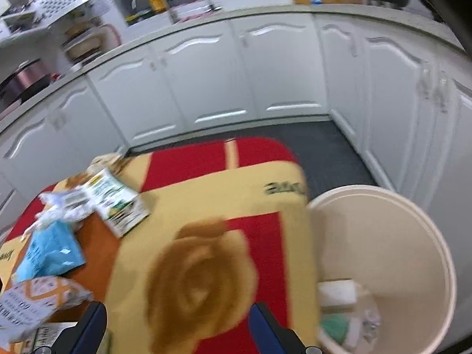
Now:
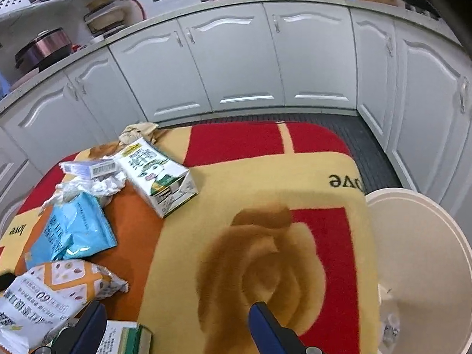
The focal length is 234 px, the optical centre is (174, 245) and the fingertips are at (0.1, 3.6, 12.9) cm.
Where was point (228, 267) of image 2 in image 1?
[169, 275]
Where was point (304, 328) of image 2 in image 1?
[232, 323]
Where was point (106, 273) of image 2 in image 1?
[74, 285]
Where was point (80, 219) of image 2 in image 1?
[54, 243]
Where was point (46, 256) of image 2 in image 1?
[28, 275]
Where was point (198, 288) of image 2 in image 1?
[146, 294]
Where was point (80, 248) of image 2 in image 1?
[55, 267]
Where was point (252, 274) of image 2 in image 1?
[190, 279]
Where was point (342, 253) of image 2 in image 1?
[275, 253]
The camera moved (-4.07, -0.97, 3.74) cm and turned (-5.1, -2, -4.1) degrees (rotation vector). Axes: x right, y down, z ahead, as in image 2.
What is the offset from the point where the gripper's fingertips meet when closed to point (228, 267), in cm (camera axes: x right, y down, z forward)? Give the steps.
Same point in image 1: (169, 275)
Lens distortion: small
With the camera's turn undone = (169, 275) rotated by (5.1, 2, 4.1) degrees = (176, 254)
Parallax in x = 176 − 228 = -52 px
Pixels from centre = 176 − 174 = 2 px
Depth = (focal length × move right − pixels from centre × move ahead) ÷ parallax = (234 × (-4.07) − 2 × 3.74) ÷ (-52) = (-952.38 − 7.48) ÷ (-52) = -959.86 ÷ (-52) = 18.5 cm
Right of the camera = (x − centre x) × depth ÷ focal length = (228 − 174) × 18.5 ÷ 234 = 4.3 cm
Down from the camera = (y − centre y) × depth ÷ focal length = (267 − 245) × 18.5 ÷ 234 = 1.7 cm
Offset = (right, down, depth) − fingertips = (4.3, 1.7, 18.5) − (0.1, 3.6, 12.9) = (4.2, -1.9, 5.6) cm
If I closed now, would that point be between the fingertips? no
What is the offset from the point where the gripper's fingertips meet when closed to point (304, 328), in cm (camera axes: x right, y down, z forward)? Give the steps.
Same point in image 1: (232, 323)
Lens distortion: too large to triangulate
Estimated depth ≈ 13.6 cm
Right of the camera ≈ 9.0 cm
Down from the camera ≈ 5.7 cm
Offset = (right, down, depth) − fingertips = (9.0, 5.7, 13.6) − (0.1, 3.6, 12.9) = (8.9, 2.1, 0.7) cm
If I closed now, would that point be between the fingertips? no
